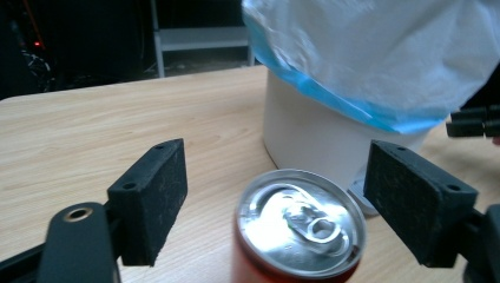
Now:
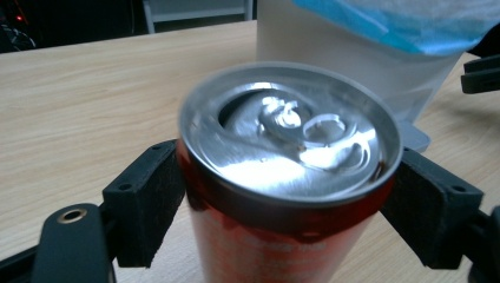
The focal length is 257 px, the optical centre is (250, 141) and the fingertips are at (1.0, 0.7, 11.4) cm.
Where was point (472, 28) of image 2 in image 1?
[436, 113]
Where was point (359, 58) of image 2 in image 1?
[350, 131]
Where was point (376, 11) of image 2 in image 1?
[363, 102]
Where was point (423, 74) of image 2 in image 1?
[403, 141]
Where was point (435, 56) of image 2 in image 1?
[409, 133]
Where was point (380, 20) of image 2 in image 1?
[365, 109]
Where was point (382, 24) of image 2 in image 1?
[367, 112]
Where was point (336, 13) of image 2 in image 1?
[332, 102]
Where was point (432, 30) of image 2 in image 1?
[405, 115]
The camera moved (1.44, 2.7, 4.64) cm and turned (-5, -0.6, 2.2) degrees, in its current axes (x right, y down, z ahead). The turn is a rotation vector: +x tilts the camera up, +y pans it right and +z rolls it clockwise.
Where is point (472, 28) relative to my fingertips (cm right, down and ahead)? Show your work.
Same point in image 1: (436, 113)
Lens distortion: small
Without the rotation = (436, 113) rotated by (5, 0.6, -2.2) degrees = (441, 82)
Disparity in y = 82 - 28 = 54 px
Pixels from centre = 82 - 141 = -59 px
Depth = (focal length · move down - pixels from centre · move ahead) / disparity = (257 · 2.7 - (-59) · 4.64) / 54 = (693.9 - (-273.76)) / 54 = 967.66 / 54 = 17.9 cm
Right of the camera ≈ 15.6 cm
Down from the camera ≈ -8.0 cm
From the fingertips = (right, down, depth) - fingertips = (15.6, -8.0, 17.9) - (1.0, 0.7, 11.4) = (14.6, -8.7, 6.5) cm
Would closing now pinch that exact spot? no
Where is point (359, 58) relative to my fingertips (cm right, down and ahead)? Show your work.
Same point in image 1: (350, 131)
Lens distortion: small
Without the rotation = (350, 131) rotated by (5, 0.6, -2.2) degrees = (353, 104)
Disparity in y = 104 - 58 = 46 px
Pixels from centre = 104 - 141 = -37 px
Depth = (focal length · move down - pixels from centre · move ahead) / disparity = (257 · 2.7 - (-37) · 4.64) / 46 = (693.9 - (-171.68)) / 46 = 865.58 / 46 = 18.8 cm
Right of the camera = (x - centre x) · depth / focal length = (359 - 250) · 18.8 / 257 = 8.0 cm
Down from the camera = (y - centre y) · depth / focal length = (58 - 141) · 18.8 / 257 = -6.1 cm
From the fingertips = (right, down, depth) - fingertips = (8.0, -6.1, 18.8) - (1.0, 0.7, 11.4) = (7.0, -6.8, 7.4) cm
Would closing now pinch that exact spot? no
